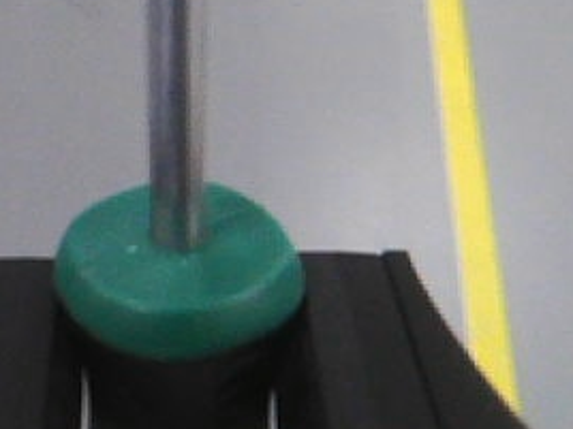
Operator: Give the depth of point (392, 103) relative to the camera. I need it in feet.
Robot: 5.1ft
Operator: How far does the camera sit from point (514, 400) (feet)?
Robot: 4.4ft
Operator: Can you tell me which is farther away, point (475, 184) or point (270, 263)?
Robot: point (475, 184)
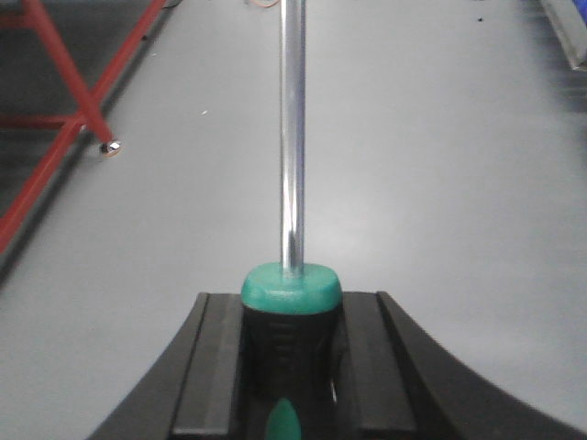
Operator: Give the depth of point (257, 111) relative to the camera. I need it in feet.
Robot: 6.1ft
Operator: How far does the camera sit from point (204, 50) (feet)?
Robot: 7.2ft
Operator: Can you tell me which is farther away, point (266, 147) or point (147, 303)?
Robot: point (266, 147)
